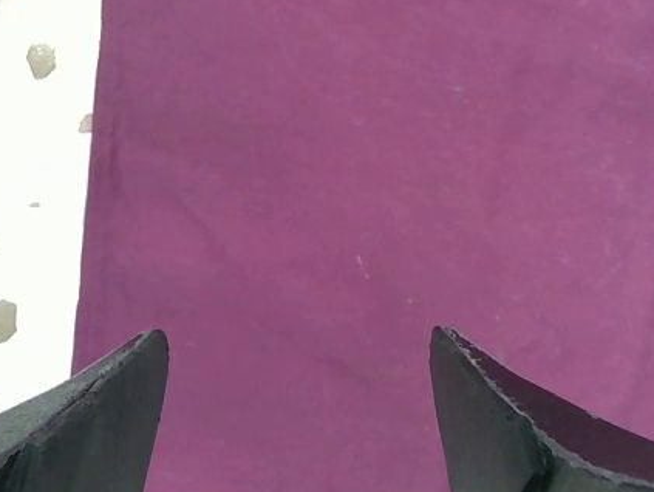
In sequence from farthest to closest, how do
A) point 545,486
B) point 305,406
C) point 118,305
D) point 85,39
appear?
point 305,406, point 118,305, point 85,39, point 545,486

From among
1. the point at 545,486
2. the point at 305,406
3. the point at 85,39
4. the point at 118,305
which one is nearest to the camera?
the point at 545,486

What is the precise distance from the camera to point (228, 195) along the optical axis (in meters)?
0.281

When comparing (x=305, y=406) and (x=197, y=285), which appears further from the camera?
(x=305, y=406)

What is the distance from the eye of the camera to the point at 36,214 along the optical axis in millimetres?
266

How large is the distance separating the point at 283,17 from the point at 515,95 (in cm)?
12.1

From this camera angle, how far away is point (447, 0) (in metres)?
0.285

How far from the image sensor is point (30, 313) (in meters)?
0.273

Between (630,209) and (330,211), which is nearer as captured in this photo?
(330,211)

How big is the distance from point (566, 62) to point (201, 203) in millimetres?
195

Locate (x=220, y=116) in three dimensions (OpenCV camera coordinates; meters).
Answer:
(-0.049, -0.059, 0.274)

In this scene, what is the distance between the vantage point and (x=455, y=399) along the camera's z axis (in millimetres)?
122

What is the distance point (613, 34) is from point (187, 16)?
212mm

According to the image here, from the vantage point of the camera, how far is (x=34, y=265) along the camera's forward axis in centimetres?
27.0

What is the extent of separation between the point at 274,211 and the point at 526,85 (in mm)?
142

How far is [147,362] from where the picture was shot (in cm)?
13.1

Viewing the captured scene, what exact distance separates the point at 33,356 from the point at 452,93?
0.765ft

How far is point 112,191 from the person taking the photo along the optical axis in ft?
0.888

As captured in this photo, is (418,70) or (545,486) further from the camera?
(418,70)

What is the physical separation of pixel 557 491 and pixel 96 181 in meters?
0.243

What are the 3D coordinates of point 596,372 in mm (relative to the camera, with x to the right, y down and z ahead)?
(152, 71, 338)

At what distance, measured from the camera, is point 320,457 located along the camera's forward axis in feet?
1.029

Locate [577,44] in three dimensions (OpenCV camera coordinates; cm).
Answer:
(12.7, -10.2, 30.1)
